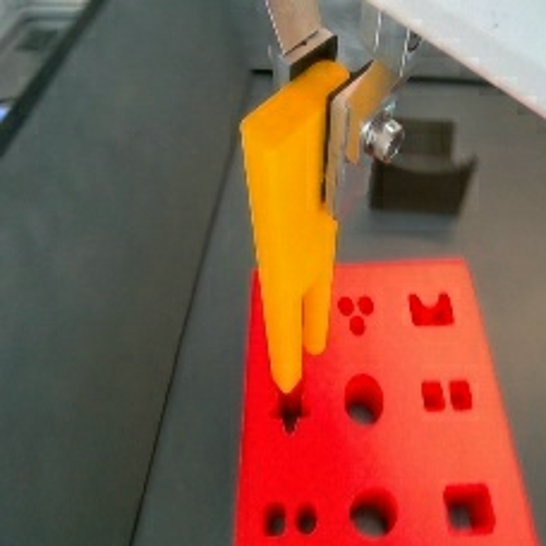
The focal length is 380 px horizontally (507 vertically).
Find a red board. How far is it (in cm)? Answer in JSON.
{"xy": [401, 441], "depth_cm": 31.7}
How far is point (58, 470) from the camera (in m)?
0.31
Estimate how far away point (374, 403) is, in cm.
35.8
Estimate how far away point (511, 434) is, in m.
0.36
